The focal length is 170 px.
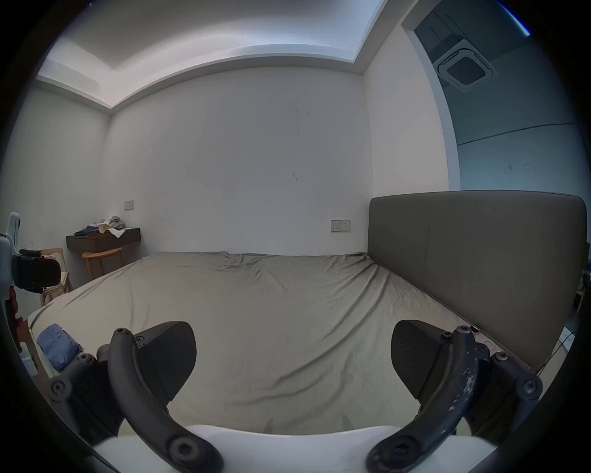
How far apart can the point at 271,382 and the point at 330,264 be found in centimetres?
98.9

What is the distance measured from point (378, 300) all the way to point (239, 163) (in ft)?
4.65

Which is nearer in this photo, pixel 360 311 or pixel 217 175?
pixel 360 311

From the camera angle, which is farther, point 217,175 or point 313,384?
point 217,175

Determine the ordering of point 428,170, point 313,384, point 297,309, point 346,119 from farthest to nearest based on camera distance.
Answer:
point 346,119, point 428,170, point 297,309, point 313,384

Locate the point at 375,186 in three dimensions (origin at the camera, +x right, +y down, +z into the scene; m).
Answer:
(0.694, -0.439, 1.378)

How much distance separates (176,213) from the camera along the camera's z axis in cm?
139.9

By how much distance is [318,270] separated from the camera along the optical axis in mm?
1115

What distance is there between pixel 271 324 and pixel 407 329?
1.874ft

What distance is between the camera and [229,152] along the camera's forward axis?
1341 millimetres

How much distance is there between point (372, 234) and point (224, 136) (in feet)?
5.07

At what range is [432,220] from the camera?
2.190 ft

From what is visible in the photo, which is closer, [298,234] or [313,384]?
[313,384]

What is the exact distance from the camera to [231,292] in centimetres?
78.5

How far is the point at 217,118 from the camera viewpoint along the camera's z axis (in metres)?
1.28

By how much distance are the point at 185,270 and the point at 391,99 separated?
1.93m

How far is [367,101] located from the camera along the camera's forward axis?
1286 mm

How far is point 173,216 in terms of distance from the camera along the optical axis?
1.40 metres

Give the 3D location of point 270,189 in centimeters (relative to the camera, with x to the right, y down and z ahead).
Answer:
(-20.9, -38.9, 140.8)

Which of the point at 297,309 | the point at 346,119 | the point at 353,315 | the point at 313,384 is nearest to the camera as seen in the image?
the point at 313,384

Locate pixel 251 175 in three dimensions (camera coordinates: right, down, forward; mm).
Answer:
(-375, -519, 1382)

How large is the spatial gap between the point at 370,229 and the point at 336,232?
0.29 m

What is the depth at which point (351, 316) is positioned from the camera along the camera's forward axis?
0.61 meters
